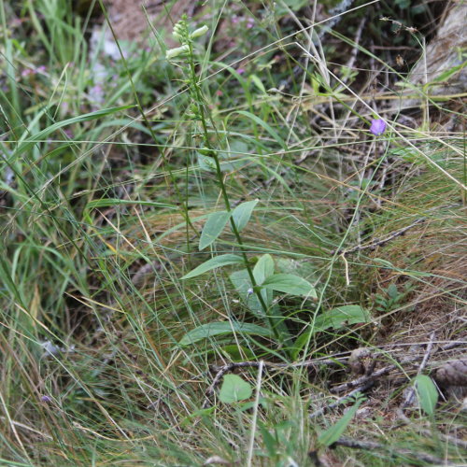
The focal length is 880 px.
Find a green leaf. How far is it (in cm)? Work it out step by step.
Pixel: (61, 125)
Edges: (13, 151), (134, 106)
Span in the image = √((134 − 13)² + (151 − 106)²) = 129 px
Real span ≈ 20.8 cm
Distance from the camera = focal length × real span / span in the image = 880 × 20.8 / 129 = 141.9 cm
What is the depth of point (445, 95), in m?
1.677
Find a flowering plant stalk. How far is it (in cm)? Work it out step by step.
Pixel: (208, 148)
Edges: (177, 24), (278, 341)
Span in the image = √((278 − 177)² + (341 − 24)²) = 333 px
Real span ≈ 48.1 cm
Distance from the camera = focal length × real span / span in the image = 880 × 48.1 / 333 = 127.1 cm
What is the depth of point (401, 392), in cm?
126.5
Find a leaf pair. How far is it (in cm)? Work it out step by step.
Pixel: (222, 220)
Edges: (200, 238), (258, 200)
Span in the image = √((258 − 200)² + (238 − 200)²) = 69 px
Real span ≈ 10.3 cm
Distance from the camera = focal length × real span / span in the image = 880 × 10.3 / 69 = 131.4 cm
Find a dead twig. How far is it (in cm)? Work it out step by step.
Pixel: (380, 240)
Edges: (331, 253), (425, 219)
Span in the image = √((425 − 331)² + (253 − 219)²) = 100 px
Real span ≈ 16.3 cm
Distance from the camera = focal length × real span / span in the image = 880 × 16.3 / 100 = 143.4 cm
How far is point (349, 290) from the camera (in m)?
1.434
